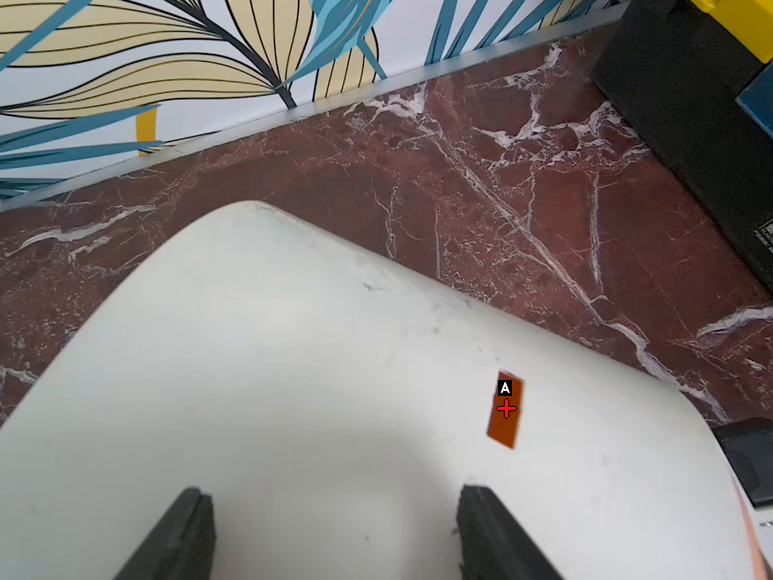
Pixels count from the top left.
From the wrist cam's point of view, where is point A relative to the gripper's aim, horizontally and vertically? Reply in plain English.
Needs 43 millimetres to the right and 1 millimetre up to point at point A.

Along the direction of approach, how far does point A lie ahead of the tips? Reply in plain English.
It's 24 millimetres.

